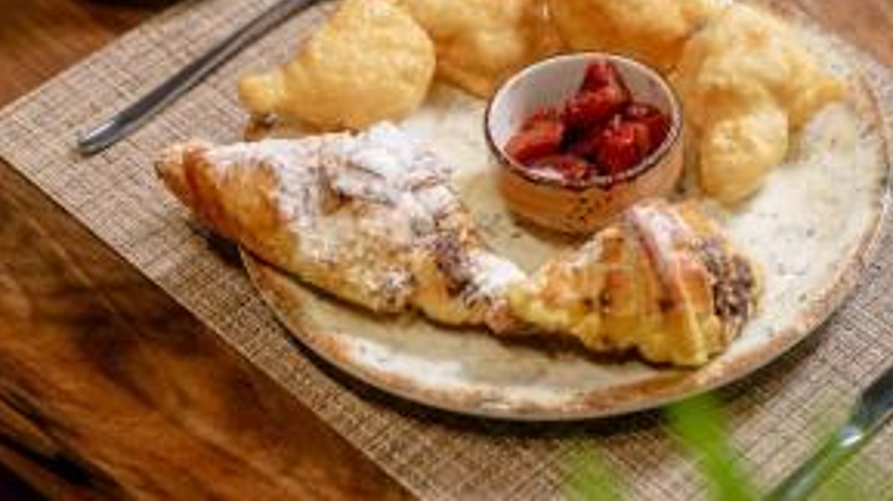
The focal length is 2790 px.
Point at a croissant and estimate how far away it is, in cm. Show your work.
Position in the image: (347, 218)
Opposite edges: (165, 153), (514, 279)
Size in pixels = sqrt((514 - 165)^2 + (279 - 153)^2) = 371 px
True size: about 14.3 cm
Distance = focal length * true size / size in pixels = 2790 * 14.3 / 371 = 107.5 cm
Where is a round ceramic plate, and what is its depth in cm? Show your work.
Position in the image: (585, 385)
Opposite edges: (319, 354), (882, 205)
Size in pixels = sqrt((882 - 319)^2 + (354 - 205)^2) = 582 px
True size: about 22.5 cm
Distance = focal length * true size / size in pixels = 2790 * 22.5 / 582 = 107.9 cm
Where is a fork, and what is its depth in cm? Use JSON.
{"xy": [276, 13], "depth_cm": 123.5}
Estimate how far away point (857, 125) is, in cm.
115.6
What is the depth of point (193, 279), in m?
1.12
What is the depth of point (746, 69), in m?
1.13
